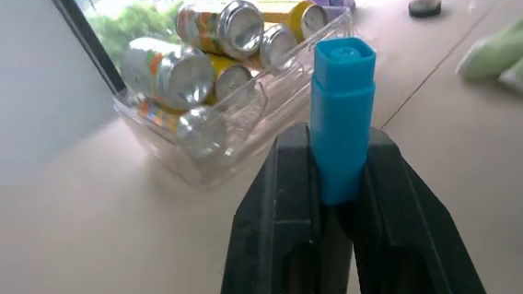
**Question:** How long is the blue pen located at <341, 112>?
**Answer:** 3.4 cm

